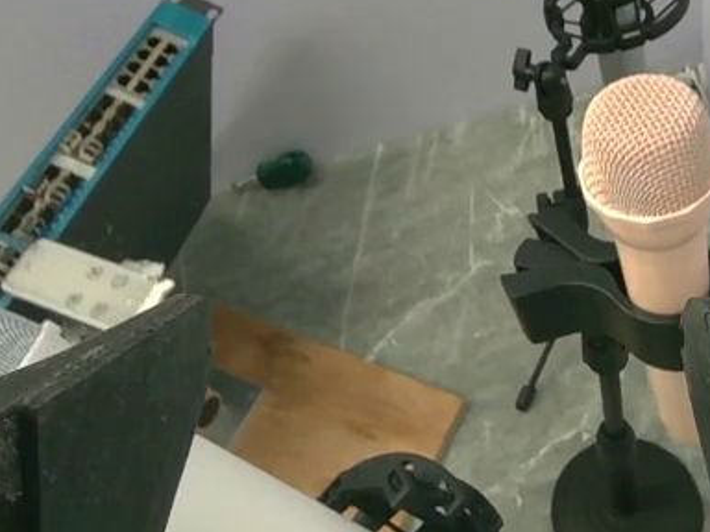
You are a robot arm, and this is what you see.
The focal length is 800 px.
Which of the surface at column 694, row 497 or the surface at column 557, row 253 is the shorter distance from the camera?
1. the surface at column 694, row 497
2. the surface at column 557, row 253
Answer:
2
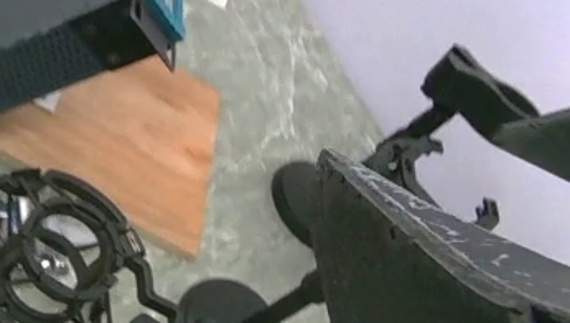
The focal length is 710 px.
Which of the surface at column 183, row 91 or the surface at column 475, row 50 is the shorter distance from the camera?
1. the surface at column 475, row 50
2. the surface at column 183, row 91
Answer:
2
